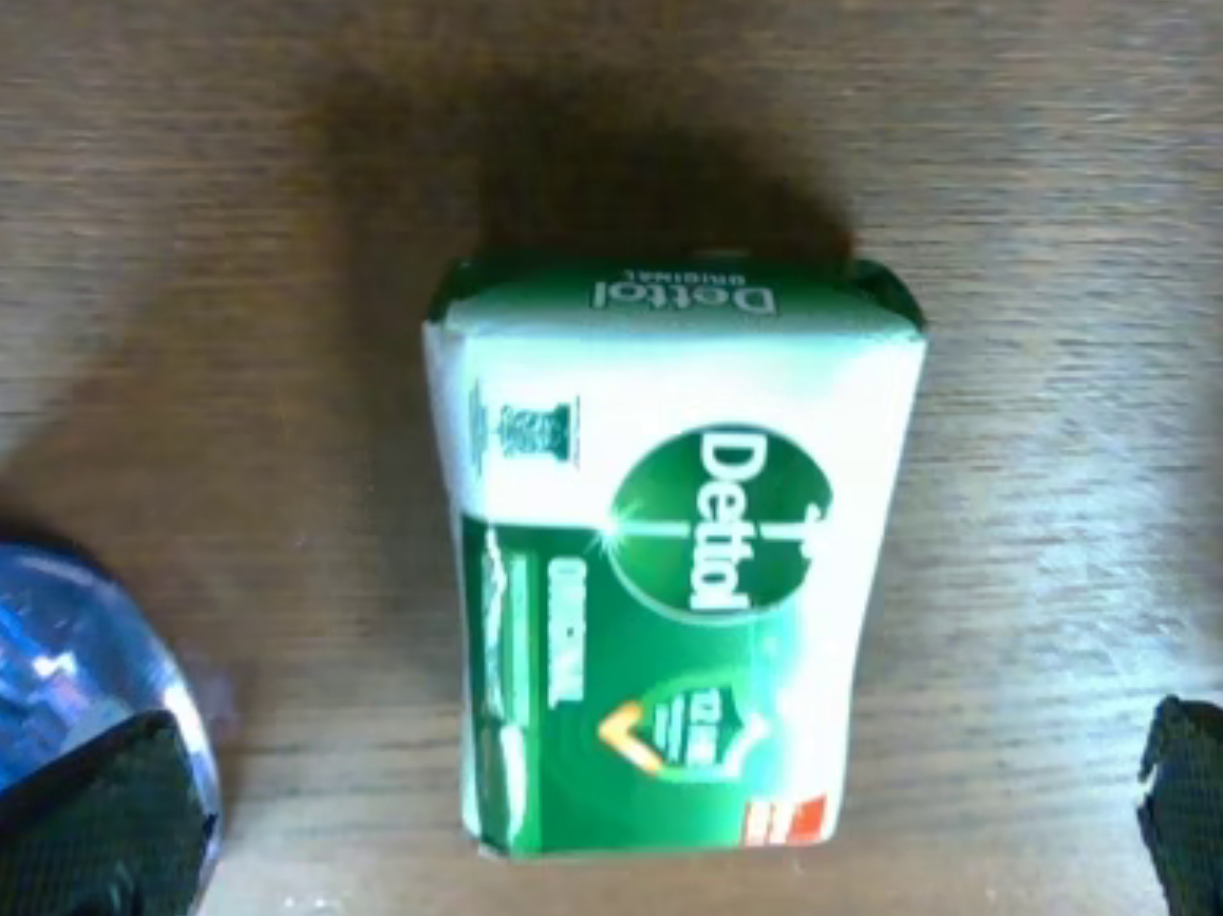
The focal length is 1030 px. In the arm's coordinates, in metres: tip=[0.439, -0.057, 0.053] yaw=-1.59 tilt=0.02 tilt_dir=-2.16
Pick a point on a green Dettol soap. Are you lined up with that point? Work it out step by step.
Green Dettol soap: pixel (670, 394)
Spot straight below the gripper: (672, 555)
Offset right in the picture ≈ 0.000 m
Offset up in the picture ≈ 0.021 m
Picture right, in the arm's axes = (cos(yaw), sin(yaw)) = (cos(-1.59), sin(-1.59)) = (-0.019, -1.000)
Picture up, in the arm's axes = (-sin(yaw), cos(yaw)) = (1.000, -0.019)
Move = offset right × picture right + offset up × picture up = 0.000 × (-0.019, -1.000) + 0.021 × (1.000, -0.019) = (0.021, 0.000) m
New position = tip + move = (0.439, -0.057) + (0.021, 0.000) = (0.460, -0.057) m
Length of the move = √(0.021² + 0.000²) = 0.021 m
Lined up (within 0.02 m)? 0.021 ≥ 0.02, so no
